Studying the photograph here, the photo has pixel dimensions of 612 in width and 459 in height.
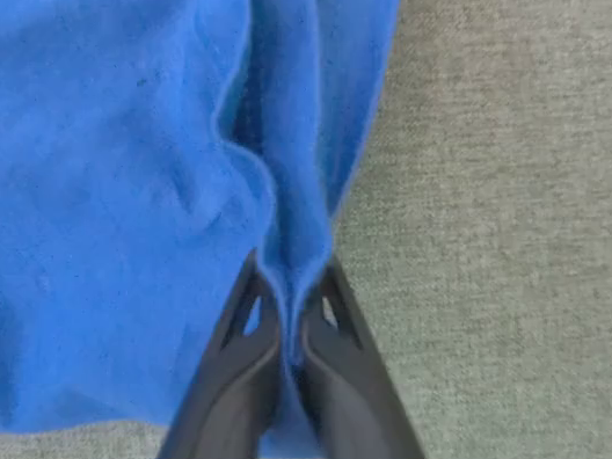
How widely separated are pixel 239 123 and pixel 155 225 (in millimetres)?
28

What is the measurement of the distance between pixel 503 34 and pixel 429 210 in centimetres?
4.3

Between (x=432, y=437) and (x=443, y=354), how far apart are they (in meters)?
0.02

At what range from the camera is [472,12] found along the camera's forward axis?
12.5cm

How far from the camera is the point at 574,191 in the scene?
5.02 inches

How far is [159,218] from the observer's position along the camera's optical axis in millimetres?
120

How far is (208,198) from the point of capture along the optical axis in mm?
119

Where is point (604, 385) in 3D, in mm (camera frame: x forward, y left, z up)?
(131, -66, -35)

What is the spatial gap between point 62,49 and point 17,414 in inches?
3.10

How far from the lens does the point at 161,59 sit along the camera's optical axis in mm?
119

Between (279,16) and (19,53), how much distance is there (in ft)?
0.18

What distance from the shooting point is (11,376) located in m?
0.12

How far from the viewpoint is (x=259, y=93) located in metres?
0.11

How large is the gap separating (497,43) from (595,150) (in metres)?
0.03

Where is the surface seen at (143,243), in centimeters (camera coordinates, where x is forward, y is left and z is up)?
(12.1, 3.5, -0.3)

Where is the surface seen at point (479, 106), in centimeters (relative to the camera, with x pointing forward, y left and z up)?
(12.6, -3.8, 2.7)

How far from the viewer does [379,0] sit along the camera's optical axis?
0.12m

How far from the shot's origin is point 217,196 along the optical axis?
11.9 centimetres
